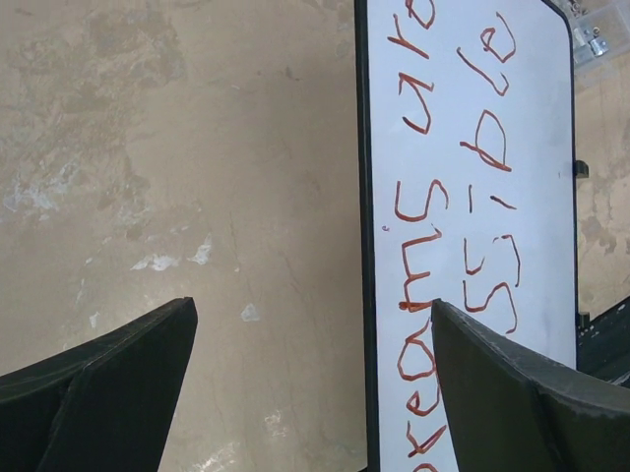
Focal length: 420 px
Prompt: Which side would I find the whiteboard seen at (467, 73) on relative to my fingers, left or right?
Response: right

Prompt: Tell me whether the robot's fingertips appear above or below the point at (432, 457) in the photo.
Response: above

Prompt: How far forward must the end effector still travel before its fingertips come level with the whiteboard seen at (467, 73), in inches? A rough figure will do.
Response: 7

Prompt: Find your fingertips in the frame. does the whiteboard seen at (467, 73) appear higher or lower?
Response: higher

